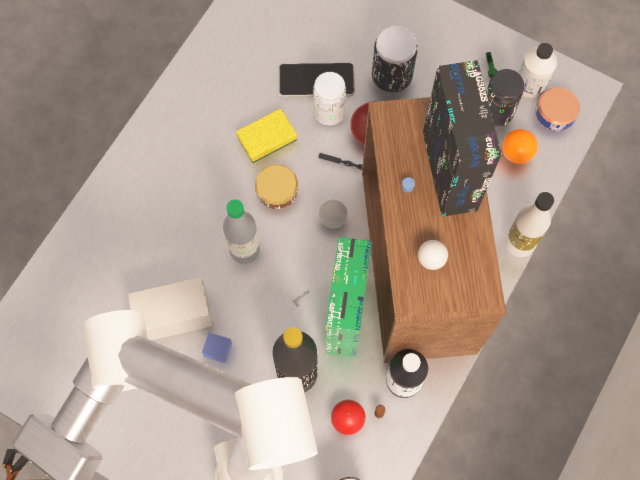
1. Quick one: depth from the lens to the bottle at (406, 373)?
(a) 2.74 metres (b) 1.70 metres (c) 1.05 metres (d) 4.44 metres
(b) 1.70 metres
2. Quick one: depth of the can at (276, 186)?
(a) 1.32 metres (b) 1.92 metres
(b) 1.92 metres
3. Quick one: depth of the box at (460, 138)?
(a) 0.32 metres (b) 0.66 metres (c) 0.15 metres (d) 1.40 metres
(d) 1.40 metres
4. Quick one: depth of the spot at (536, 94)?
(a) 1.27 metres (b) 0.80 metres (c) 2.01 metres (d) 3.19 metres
(c) 2.01 metres
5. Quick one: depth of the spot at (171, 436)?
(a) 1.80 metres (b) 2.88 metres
(a) 1.80 metres
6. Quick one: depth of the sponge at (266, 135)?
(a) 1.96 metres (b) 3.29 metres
(a) 1.96 metres
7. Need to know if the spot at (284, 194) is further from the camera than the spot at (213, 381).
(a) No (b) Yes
(b) Yes
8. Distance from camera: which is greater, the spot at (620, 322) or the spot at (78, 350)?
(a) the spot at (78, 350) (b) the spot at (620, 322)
(b) the spot at (620, 322)
